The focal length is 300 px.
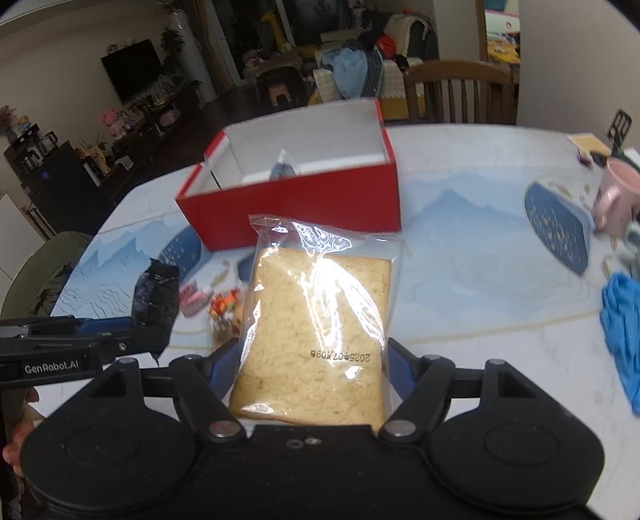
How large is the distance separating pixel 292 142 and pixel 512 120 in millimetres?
995

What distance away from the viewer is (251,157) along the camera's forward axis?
0.522 m

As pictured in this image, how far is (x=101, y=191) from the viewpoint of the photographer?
2.065 meters

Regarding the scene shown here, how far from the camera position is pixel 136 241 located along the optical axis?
1.720 feet

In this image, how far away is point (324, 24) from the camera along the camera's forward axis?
3.335 metres

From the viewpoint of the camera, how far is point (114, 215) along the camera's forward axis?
2.107ft

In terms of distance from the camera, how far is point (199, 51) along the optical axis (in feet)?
11.049

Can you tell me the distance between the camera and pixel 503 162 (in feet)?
1.381

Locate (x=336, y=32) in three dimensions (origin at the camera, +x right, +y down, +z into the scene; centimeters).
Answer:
(32.1, -352.9, 330.2)

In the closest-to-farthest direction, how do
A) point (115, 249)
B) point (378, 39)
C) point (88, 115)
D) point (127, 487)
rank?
point (127, 487) < point (115, 249) < point (378, 39) < point (88, 115)

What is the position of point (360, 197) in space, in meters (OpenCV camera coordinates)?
(0.053, -0.087, 0.331)

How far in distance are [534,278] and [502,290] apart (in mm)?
51

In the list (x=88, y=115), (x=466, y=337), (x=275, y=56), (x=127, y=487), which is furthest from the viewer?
(x=275, y=56)

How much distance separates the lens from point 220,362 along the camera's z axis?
10.7 centimetres

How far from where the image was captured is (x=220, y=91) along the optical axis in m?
4.008

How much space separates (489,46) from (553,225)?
12.831 feet

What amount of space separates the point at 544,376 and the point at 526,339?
0.148 feet

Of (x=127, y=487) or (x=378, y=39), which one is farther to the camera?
(x=378, y=39)

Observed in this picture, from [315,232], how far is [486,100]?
1.176 meters

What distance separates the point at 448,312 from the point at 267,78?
11.470 feet

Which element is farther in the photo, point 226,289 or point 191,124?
point 191,124

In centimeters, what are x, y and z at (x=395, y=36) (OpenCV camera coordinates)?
(55.4, -161.9, 150.1)

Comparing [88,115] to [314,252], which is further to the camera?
[88,115]
